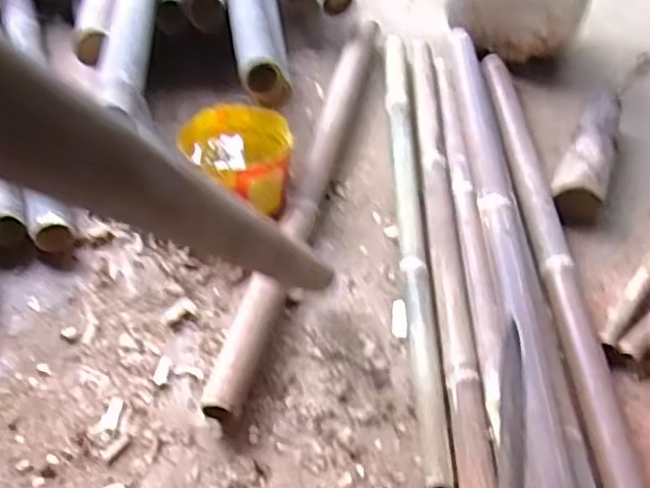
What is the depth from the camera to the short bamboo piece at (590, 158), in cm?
104.9
